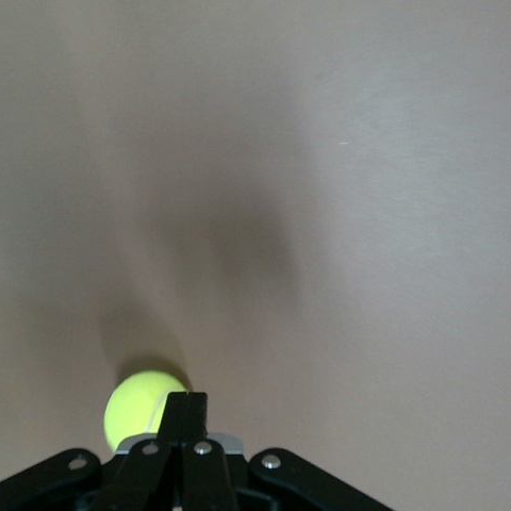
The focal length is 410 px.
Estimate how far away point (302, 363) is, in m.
0.296
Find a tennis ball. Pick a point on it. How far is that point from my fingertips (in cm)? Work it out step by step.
Where the fingertips would meet: at (186, 416), depth ≈ 16.4 cm
Tennis ball: at (136, 405), depth ≈ 28.4 cm
Ahead = object depth - fingertip depth = 28.4 - 16.4 = 12.0 cm
Right of the fingertips ≈ -4.1 cm
Down from the fingertips ≈ 3.8 cm
Distance = √(ahead² + right² + down²) = √(12.0² + (-4.1)² + 3.8²) = 13.2 cm
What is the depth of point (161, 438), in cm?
12.5
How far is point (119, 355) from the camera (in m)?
0.331
